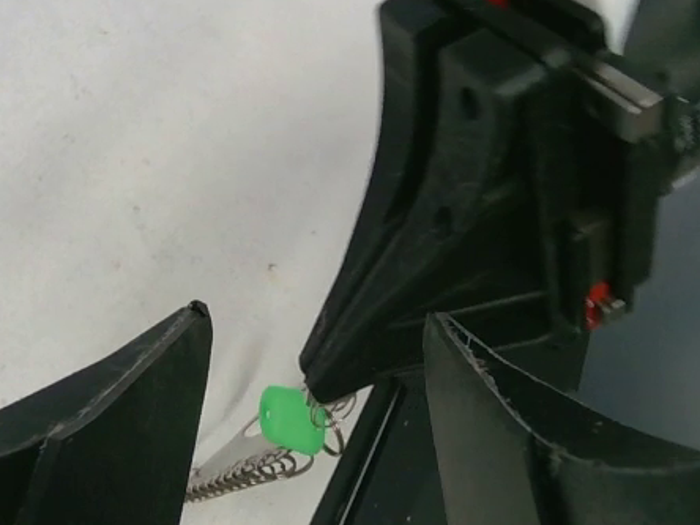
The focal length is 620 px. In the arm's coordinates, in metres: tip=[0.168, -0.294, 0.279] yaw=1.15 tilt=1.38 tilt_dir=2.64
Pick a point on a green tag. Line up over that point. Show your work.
Green tag: at (290, 426)
Going straight down, the gripper lands at: (155, 469)
Error right in the picture ≈ 0.019 m
Error up in the picture ≈ -0.009 m, ignoring height (the point only appears above the landing spot because of the viewpoint)
Picture right, in the arm's axes = (cos(yaw), sin(yaw)) = (cos(1.15), sin(1.15)) = (0.408, 0.913)
Picture up, in the arm's axes = (-sin(yaw), cos(yaw)) = (-0.913, 0.408)
Move = error right × picture right + error up × picture up = 0.019 × (0.408, 0.913) + (-0.009) × (-0.913, 0.408) = (0.016, 0.014) m
Target = tip + move = (0.168, -0.294) + (0.016, 0.014) = (0.184, -0.280) m
Distance to move = √(0.016² + 0.014²) = 0.021 m
Lined up to begin with (within 0.02 m)? 0.021 ≥ 0.02, so no
